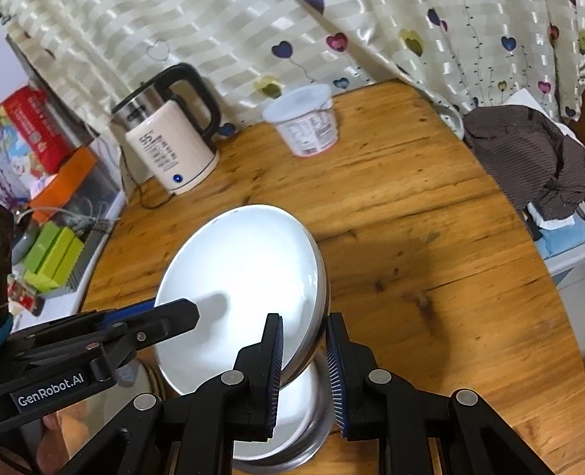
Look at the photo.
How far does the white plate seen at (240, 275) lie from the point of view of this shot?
Approximately 178 mm
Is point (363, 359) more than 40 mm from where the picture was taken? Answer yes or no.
Yes
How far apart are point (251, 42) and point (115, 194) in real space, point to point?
Approximately 636 mm
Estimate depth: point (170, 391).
Approximately 276 mm
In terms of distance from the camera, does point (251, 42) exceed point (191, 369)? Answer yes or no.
Yes
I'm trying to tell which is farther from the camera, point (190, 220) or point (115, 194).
Point (115, 194)
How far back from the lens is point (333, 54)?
Approximately 555 mm
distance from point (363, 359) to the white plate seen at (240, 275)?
Approximately 108 mm
